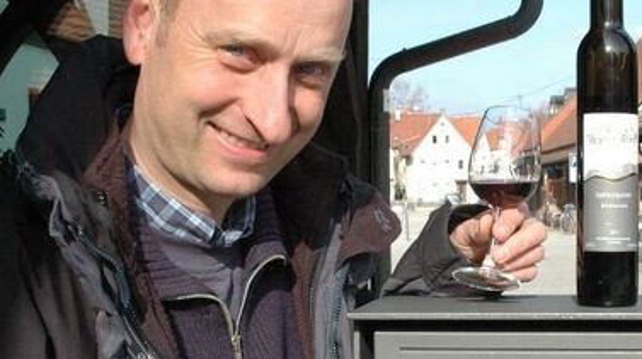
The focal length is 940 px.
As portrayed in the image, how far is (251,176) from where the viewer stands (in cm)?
134

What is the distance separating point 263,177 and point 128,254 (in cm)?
22

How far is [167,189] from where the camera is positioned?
4.62ft

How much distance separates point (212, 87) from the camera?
1.28 m

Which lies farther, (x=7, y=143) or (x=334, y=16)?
(x=7, y=143)

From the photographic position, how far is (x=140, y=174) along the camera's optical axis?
1.40m

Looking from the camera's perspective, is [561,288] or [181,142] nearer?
[181,142]

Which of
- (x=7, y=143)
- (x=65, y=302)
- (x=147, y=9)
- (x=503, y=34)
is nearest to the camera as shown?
(x=65, y=302)

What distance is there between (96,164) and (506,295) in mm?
642

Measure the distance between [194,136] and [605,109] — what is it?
0.58m

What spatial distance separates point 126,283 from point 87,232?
0.09 meters

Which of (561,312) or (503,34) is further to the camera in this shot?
(503,34)

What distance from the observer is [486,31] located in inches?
149

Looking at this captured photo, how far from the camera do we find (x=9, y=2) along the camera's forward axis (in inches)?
183

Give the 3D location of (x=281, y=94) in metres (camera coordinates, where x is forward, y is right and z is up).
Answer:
(1.28, -0.05, 0.12)

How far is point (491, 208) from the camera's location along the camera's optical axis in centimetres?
164

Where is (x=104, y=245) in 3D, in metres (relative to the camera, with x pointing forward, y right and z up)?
(1.18, -0.27, -0.08)

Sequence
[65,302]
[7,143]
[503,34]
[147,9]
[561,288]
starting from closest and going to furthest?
[65,302]
[147,9]
[503,34]
[7,143]
[561,288]

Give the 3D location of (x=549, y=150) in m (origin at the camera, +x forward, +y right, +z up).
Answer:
(32.43, 7.99, 1.02)

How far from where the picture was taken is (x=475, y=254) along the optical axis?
164cm

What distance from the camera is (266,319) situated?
57.2 inches

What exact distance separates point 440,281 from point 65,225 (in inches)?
24.8

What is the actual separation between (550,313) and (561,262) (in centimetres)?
2032
